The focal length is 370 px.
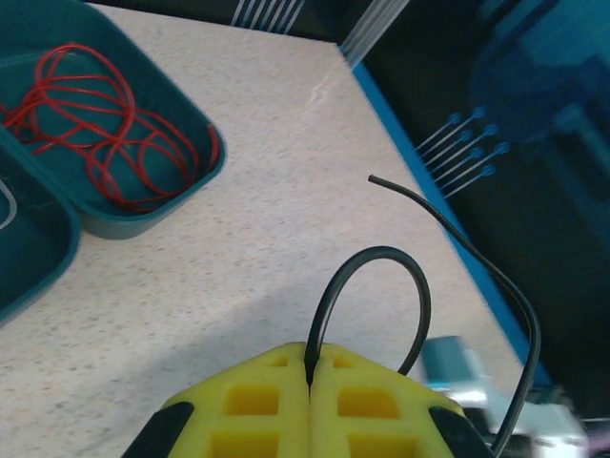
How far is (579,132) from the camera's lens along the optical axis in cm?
52.8

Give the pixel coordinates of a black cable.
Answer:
(380, 254)

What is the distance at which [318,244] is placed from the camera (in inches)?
18.87

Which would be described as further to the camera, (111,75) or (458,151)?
(458,151)

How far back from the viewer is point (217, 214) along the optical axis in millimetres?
421

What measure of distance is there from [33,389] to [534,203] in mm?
671

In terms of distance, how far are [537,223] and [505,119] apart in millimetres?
176

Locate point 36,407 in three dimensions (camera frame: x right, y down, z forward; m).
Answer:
(-0.195, 0.130, 0.267)

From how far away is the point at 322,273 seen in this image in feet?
1.516

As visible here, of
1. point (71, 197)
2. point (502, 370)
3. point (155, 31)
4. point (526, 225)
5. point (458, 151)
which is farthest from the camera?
point (458, 151)

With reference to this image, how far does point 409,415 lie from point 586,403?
2.418ft

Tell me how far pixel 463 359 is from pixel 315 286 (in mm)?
282

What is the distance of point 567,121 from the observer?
536 mm

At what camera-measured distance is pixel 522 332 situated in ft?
2.086

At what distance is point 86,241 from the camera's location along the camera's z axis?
335 mm

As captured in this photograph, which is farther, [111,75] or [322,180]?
[322,180]

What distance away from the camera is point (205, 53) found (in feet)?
1.740

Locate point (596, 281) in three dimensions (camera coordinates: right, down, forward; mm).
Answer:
(436, 79, 550)
